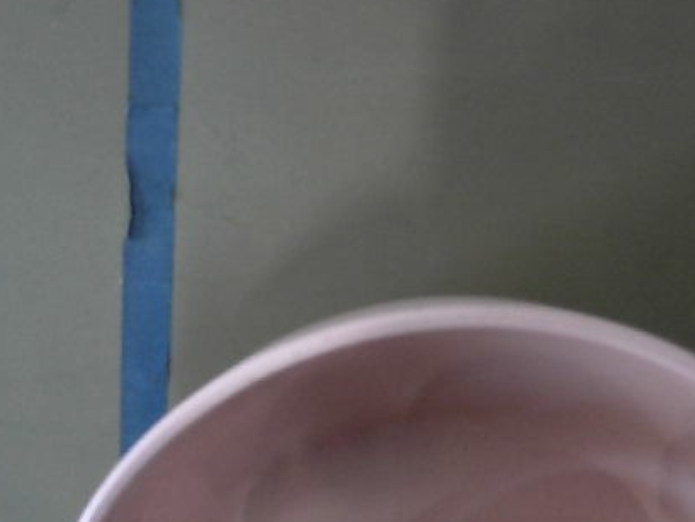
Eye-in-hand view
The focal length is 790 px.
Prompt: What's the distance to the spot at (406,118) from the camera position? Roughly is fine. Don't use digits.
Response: Sixteen centimetres.

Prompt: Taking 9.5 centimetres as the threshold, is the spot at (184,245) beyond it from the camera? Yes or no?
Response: Yes.

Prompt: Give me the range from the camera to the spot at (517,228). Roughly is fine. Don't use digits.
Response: Sixteen centimetres.

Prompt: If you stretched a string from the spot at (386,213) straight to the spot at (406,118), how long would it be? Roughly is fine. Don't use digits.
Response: Two centimetres.

